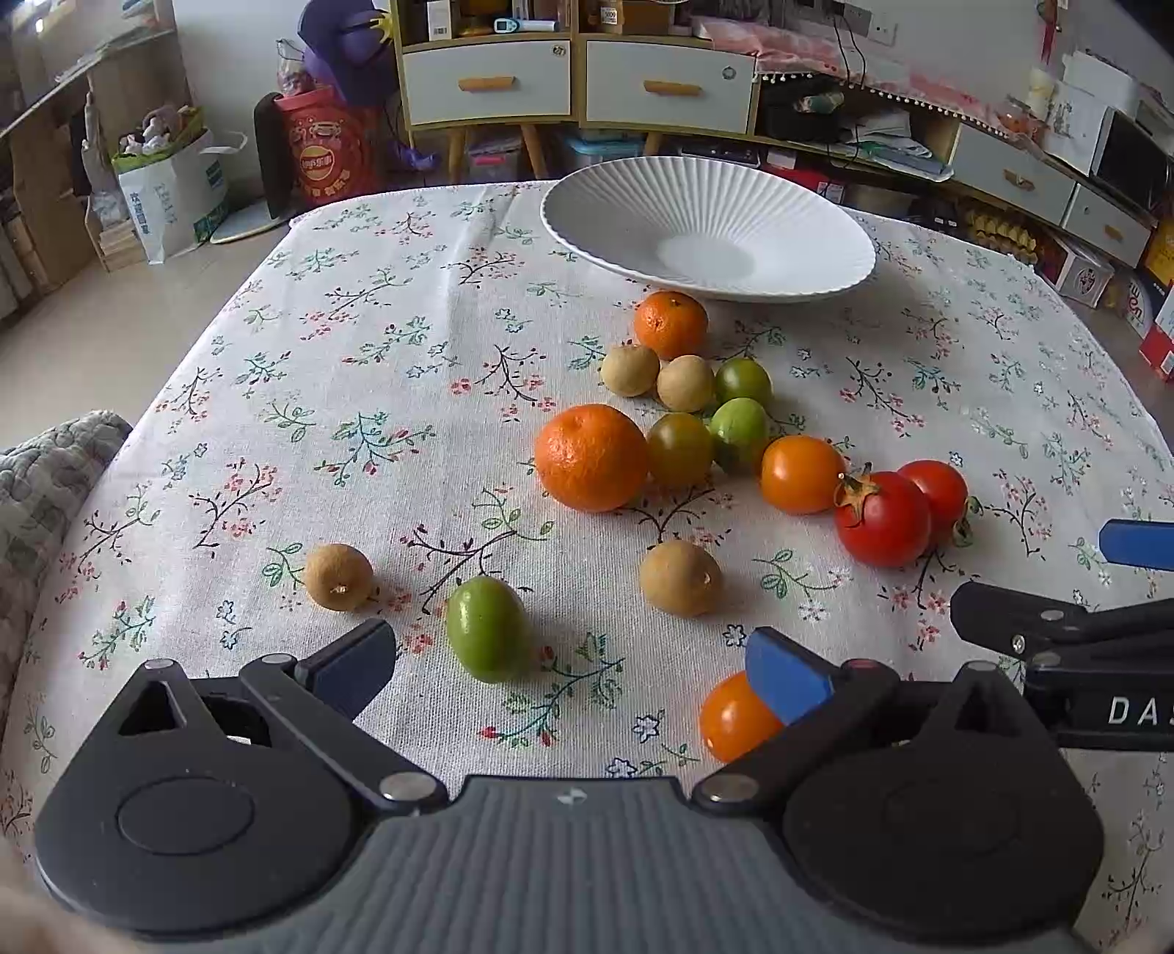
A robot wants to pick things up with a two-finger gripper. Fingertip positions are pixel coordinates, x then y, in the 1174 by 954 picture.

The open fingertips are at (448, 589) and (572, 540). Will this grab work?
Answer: No

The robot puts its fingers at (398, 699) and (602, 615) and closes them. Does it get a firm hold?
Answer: Yes

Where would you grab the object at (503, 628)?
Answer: [[425, 663], [560, 616]]

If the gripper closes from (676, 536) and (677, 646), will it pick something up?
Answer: Yes

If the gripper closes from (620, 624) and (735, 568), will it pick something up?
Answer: Yes

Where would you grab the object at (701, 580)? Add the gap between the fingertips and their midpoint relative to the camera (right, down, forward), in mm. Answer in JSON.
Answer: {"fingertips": [[671, 660], [682, 526]], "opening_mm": 54, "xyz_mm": [38, 31, 190]}

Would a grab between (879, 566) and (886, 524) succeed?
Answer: No

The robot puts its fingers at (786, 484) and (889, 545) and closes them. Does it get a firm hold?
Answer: No

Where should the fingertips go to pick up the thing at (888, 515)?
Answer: [[828, 606], [834, 437]]

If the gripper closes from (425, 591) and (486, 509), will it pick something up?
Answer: No

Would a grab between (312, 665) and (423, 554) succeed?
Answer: No

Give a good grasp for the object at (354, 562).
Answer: [[313, 630], [376, 546]]

